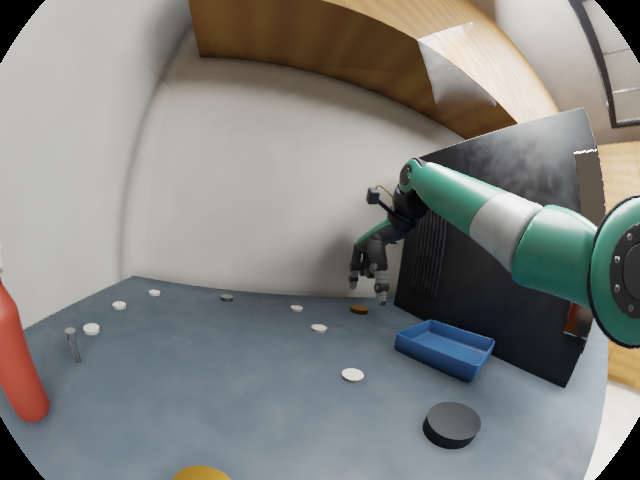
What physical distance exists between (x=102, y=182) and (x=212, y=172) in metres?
0.28

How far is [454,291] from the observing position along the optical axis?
0.37 meters

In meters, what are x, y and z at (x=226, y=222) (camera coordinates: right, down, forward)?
(-0.226, -0.042, 0.499)

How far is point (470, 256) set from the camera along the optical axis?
344 mm

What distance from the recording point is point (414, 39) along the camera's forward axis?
1.080 ft

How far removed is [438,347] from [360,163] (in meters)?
0.50

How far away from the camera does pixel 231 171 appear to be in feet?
1.62

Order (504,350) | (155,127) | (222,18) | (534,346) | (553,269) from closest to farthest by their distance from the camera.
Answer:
1. (553,269)
2. (534,346)
3. (504,350)
4. (222,18)
5. (155,127)

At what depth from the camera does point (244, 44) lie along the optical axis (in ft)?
1.32

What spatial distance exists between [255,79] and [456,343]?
786 millimetres

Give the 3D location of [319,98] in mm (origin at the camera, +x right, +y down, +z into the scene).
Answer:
(-1, -408, 545)

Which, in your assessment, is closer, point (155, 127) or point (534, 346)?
point (534, 346)

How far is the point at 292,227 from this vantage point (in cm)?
54.8

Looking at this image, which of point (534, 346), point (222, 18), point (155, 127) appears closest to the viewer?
point (534, 346)

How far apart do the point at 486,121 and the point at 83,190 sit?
1156mm

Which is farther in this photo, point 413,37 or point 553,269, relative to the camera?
point 413,37

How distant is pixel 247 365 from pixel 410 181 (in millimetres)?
366

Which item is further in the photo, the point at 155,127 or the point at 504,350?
the point at 155,127

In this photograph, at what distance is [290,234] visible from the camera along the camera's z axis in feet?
1.79

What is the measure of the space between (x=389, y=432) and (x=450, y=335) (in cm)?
26.0

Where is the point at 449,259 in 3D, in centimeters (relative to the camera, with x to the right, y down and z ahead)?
(26.4, 4.0, 39.5)

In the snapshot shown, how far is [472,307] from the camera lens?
321mm

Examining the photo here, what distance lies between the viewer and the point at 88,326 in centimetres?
15.9
